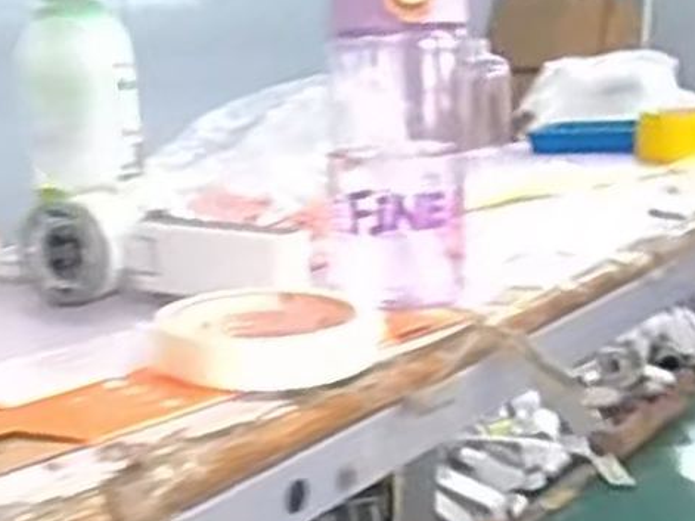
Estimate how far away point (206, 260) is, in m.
0.580
